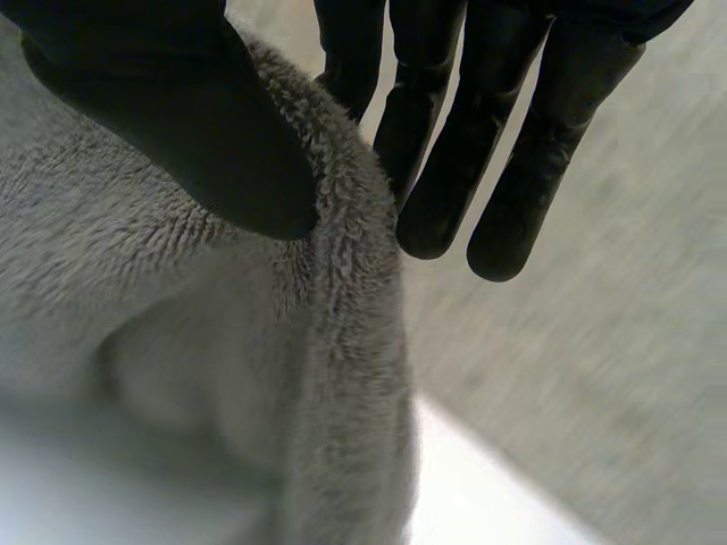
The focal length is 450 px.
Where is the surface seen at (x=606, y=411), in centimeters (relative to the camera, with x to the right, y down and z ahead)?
(33.0, 19.1, 59.5)

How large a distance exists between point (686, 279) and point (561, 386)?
207mm

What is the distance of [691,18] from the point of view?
535 millimetres

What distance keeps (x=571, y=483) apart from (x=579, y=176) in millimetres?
423

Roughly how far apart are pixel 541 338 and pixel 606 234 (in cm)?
16.5

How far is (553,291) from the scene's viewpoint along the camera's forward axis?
2.032ft

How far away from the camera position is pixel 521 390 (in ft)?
2.104

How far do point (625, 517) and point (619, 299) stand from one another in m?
0.291

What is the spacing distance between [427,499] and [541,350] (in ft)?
0.868

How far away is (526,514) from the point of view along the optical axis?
1.824ft

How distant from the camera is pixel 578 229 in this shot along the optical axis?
0.603 metres

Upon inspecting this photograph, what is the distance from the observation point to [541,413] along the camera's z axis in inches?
24.85

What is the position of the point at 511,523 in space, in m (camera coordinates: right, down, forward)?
(0.181, 0.305, 0.529)

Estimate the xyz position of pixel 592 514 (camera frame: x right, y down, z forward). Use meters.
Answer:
(0.318, 0.336, 0.605)

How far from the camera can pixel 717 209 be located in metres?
0.534

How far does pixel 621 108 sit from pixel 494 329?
1.116 feet

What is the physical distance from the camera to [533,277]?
63.1cm

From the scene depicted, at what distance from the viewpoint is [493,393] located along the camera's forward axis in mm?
659
